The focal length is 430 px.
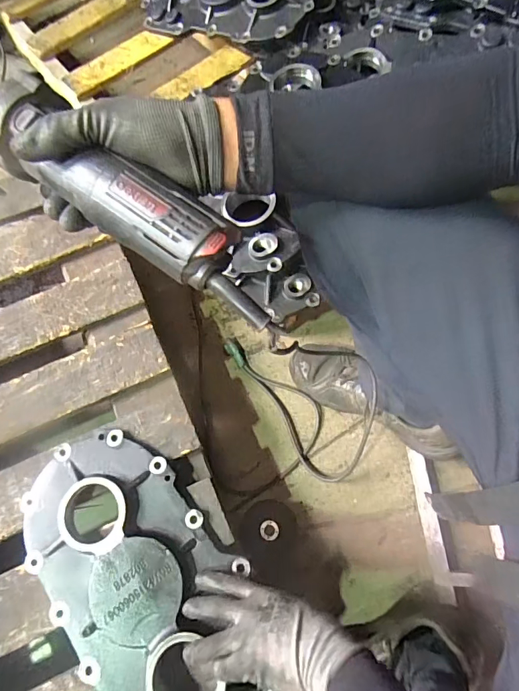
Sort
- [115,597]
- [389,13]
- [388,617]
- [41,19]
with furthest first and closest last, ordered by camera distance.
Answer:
[41,19], [389,13], [388,617], [115,597]

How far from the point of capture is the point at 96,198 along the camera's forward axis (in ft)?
1.00

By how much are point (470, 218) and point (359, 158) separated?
4.86 inches

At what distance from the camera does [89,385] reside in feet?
2.07

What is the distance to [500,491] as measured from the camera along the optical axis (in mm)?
392

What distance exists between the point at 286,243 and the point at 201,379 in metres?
0.29

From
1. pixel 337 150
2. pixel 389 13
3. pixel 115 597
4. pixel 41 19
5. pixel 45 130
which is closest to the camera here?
pixel 45 130

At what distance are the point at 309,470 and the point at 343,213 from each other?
47.7 centimetres

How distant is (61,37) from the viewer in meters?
0.92

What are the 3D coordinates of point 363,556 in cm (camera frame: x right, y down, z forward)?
(15.7, 32.2, 69.3)

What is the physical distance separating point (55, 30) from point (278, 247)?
782 mm

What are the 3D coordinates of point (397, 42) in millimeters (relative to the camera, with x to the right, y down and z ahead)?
(248, -554, 780)

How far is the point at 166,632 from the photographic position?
0.50m

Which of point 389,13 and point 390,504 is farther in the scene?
point 389,13

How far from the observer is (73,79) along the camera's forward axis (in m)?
0.88

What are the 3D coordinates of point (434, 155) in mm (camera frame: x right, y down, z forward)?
(127, -141, 321)

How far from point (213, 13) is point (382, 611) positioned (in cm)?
118.8

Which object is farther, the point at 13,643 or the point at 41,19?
the point at 41,19

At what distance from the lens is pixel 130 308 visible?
0.69 m

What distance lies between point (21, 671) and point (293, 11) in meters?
1.24

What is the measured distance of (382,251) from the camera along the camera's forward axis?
384 mm

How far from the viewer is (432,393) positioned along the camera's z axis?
41.6cm
